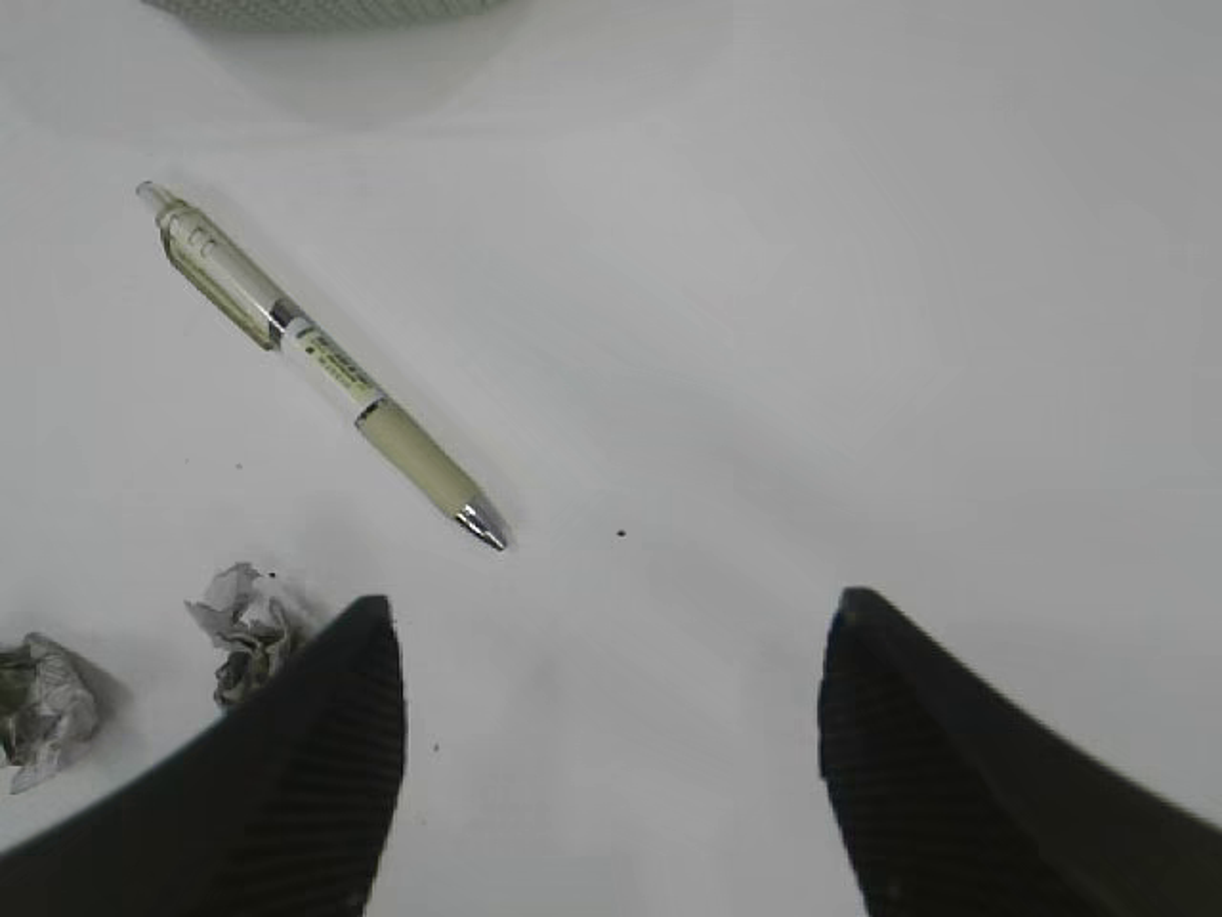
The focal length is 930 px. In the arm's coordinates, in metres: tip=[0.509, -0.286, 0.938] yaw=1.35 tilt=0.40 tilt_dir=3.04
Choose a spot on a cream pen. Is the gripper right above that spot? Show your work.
Cream pen: at (316, 365)
Going straight down, the gripper lands at: (621, 497)
Offset right in the picture: about -0.086 m
Offset up in the picture: about 0.038 m
Picture right, in the arm's axes = (cos(yaw), sin(yaw)) = (cos(1.35), sin(1.35)) = (0.219, 0.976)
Picture up, in the arm's axes = (-sin(yaw), cos(yaw)) = (-0.976, 0.219)
Move = offset right * picture right + offset up * picture up = -0.086 * (0.219, 0.976) + 0.038 * (-0.976, 0.219) = (-0.056, -0.076) m
Goal = tip + move = (0.509, -0.286) + (-0.056, -0.076) = (0.453, -0.362) m
Distance to move = sqrt((-0.056)^2 + (-0.076)^2) = 0.094 m
Lined up (within 0.02 m)? 0.094 >= 0.02, so no
